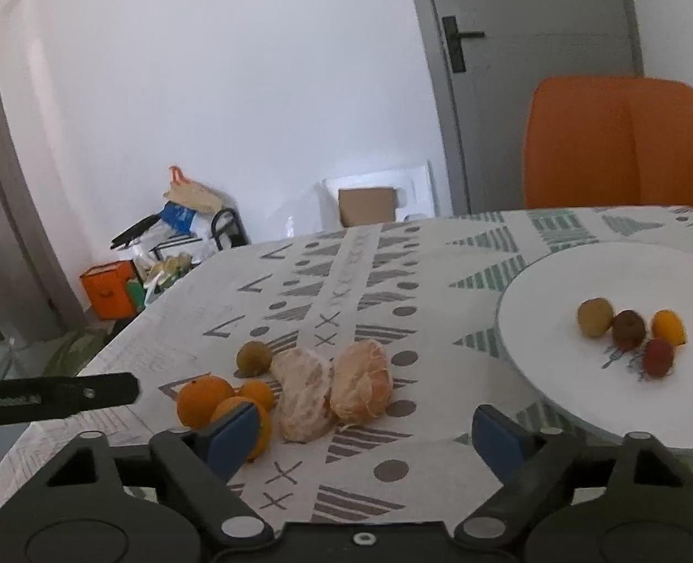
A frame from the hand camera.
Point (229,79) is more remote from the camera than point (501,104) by 0.23 m.
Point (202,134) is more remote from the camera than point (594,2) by 0.70 m.
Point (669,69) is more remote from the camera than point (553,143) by 0.36 m.
